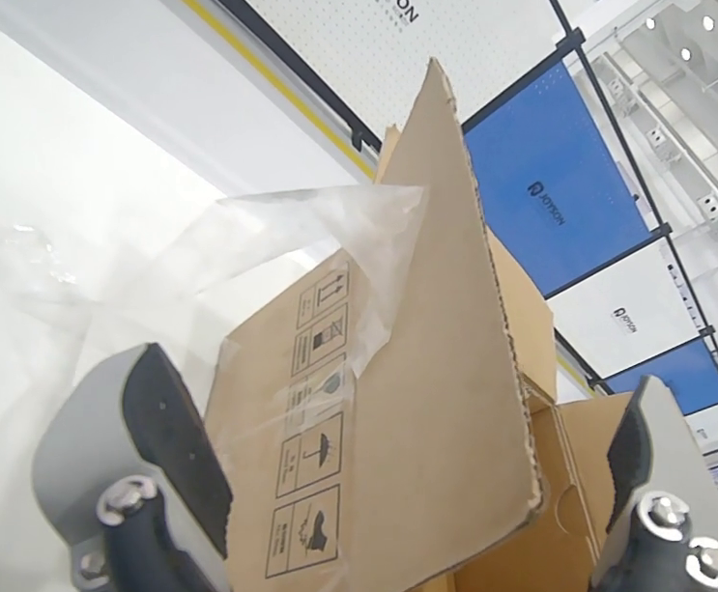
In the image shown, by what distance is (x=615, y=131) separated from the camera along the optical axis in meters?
2.358

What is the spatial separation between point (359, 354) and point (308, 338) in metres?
0.073

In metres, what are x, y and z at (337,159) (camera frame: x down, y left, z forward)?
(-0.641, 0.095, 2.294)

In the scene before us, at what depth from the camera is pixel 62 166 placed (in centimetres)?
37.3

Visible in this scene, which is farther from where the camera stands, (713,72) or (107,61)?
(713,72)

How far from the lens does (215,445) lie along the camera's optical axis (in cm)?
30.7

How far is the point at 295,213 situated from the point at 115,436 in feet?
0.461

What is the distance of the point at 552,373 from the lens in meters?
0.479

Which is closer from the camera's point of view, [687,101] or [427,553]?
[427,553]

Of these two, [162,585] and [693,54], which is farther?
[693,54]

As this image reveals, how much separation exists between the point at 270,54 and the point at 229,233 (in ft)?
7.414

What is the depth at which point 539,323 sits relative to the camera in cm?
49.0

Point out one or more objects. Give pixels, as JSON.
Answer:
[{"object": "crumpled clear plastic bag", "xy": [296, 233]}]

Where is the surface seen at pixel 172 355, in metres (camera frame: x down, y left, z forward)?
(0.045, 0.140, 0.356)

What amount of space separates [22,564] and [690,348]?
14.472ft

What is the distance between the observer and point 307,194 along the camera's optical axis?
206 mm

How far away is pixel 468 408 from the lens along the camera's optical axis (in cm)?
12.1

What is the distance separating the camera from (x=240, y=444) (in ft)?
0.936
